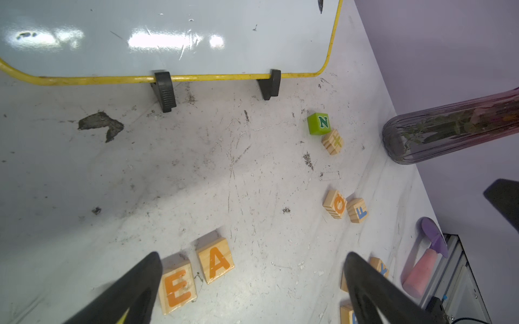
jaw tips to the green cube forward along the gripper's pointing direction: 8.4 inches
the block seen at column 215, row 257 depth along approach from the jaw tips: 2.3 inches
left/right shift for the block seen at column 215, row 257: Left: 1.6 inches
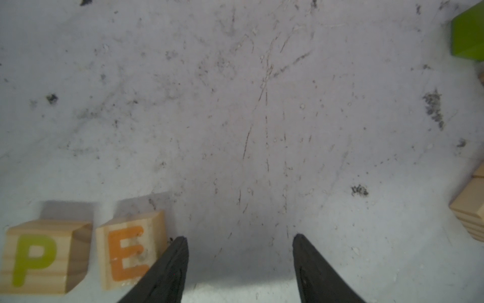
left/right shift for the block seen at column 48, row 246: Left: 3.7 inches
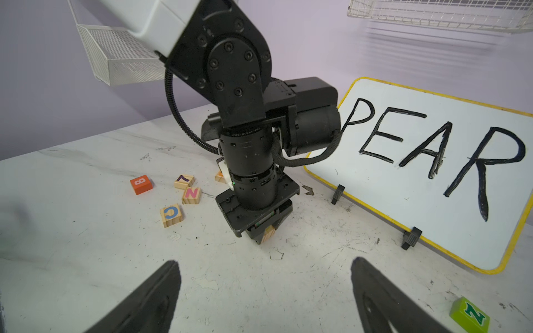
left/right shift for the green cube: Right: 10.6 inches
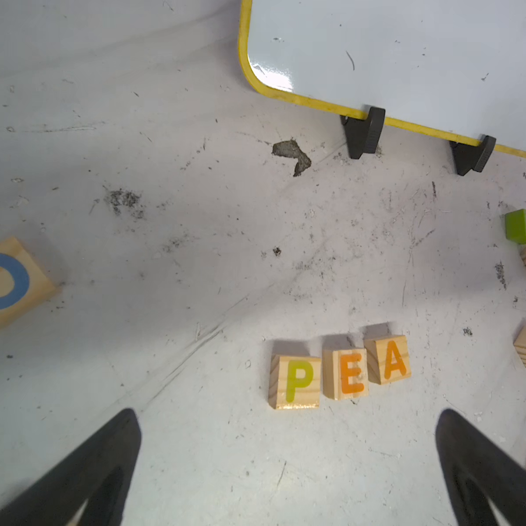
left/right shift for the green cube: Right: 9.8 inches
